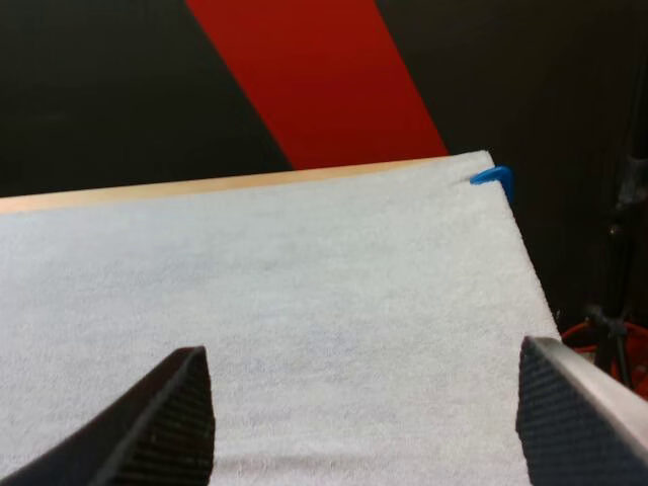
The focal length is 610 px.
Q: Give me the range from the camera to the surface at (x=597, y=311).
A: Roughly 1.192 m.
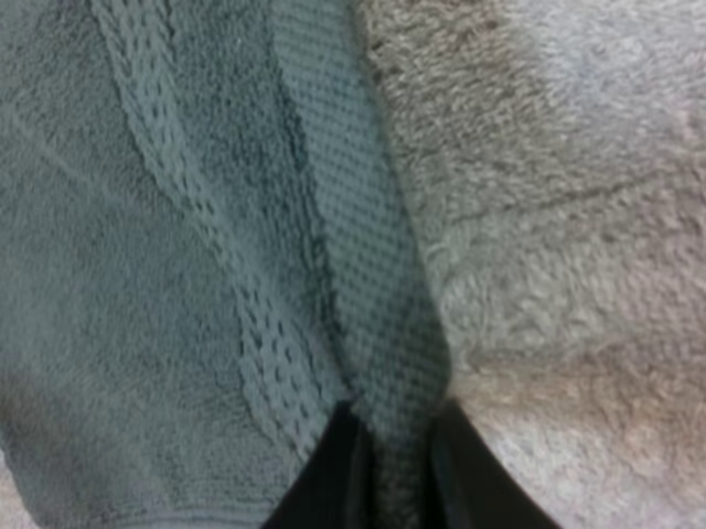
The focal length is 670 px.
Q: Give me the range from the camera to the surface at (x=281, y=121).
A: Roughly 0.118 m.
